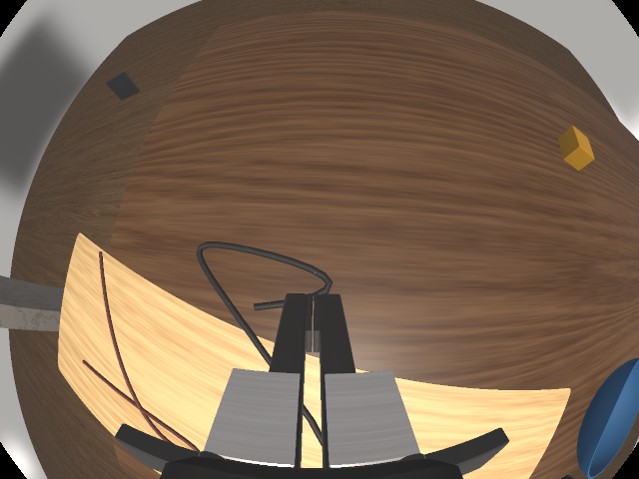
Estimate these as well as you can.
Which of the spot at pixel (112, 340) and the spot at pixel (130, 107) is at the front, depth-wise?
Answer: For the spot at pixel (112, 340) versus the spot at pixel (130, 107), closer to the camera is the spot at pixel (112, 340).
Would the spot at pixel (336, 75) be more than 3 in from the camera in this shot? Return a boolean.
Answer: true
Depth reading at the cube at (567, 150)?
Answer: From where the picture was taken, the cube at (567, 150) is about 6.1 in away.
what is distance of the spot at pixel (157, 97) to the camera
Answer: Along the camera's viewing axis, the spot at pixel (157, 97) is 52.0 in out.
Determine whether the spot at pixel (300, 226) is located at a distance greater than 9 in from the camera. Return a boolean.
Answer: false
